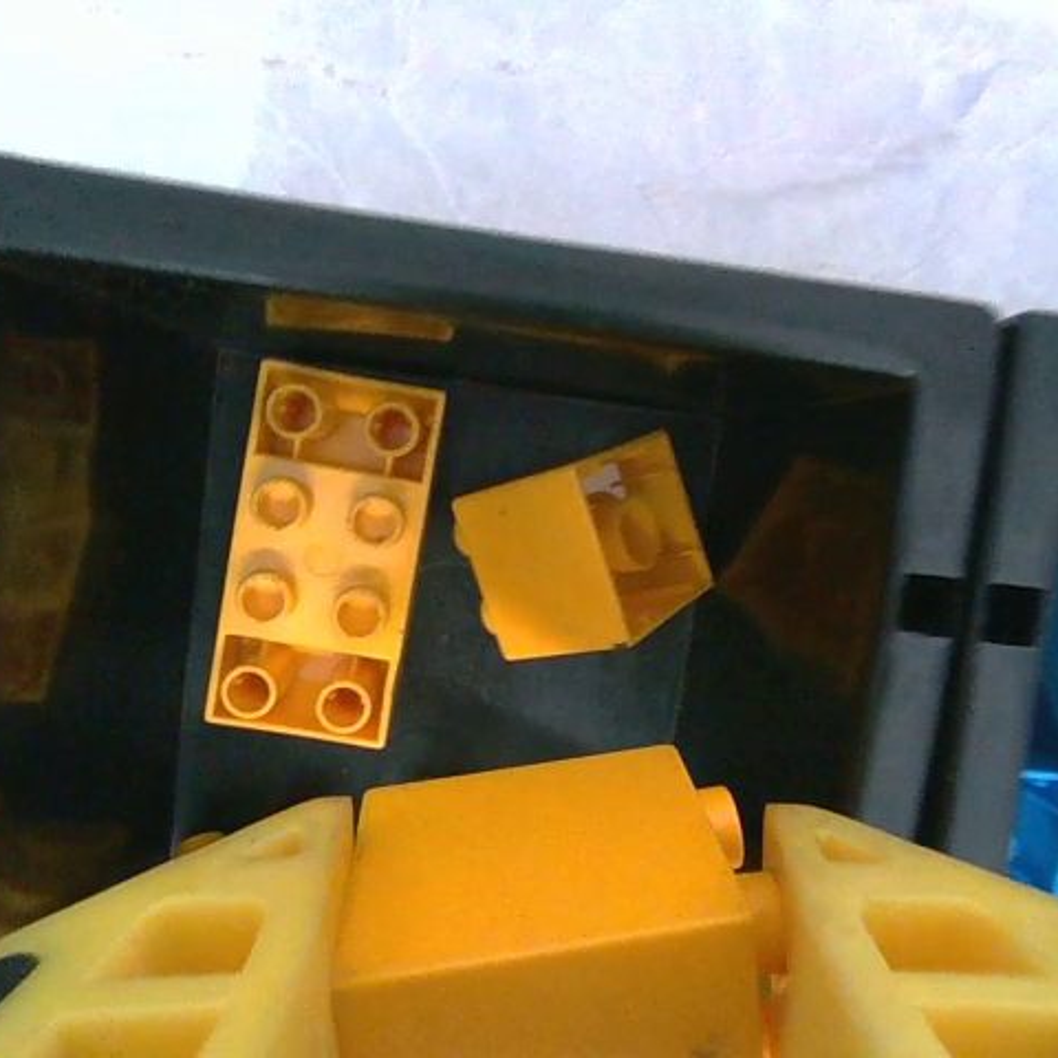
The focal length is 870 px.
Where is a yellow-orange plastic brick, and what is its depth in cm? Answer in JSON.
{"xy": [547, 909], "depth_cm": 7.5}
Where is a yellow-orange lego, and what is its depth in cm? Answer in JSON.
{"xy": [585, 552], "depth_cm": 14.3}
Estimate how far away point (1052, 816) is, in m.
0.160
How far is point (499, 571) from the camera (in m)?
0.154
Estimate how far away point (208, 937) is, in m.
0.067
